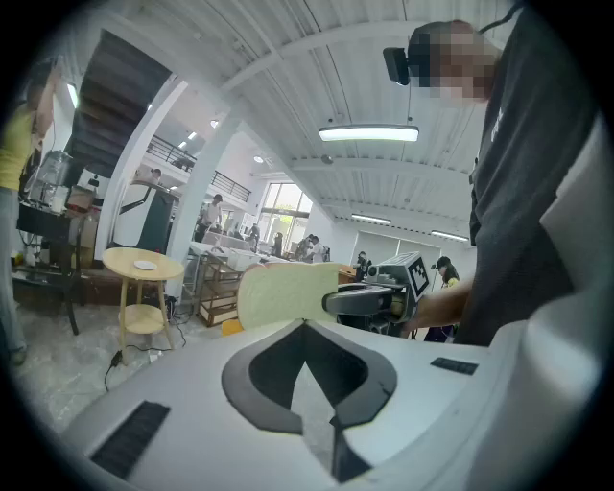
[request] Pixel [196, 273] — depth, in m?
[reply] 1.337
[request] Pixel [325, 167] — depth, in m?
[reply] 2.424
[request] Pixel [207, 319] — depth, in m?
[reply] 1.284
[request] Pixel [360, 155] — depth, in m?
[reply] 2.101
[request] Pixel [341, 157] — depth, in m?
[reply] 2.302
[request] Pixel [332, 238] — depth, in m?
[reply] 4.873
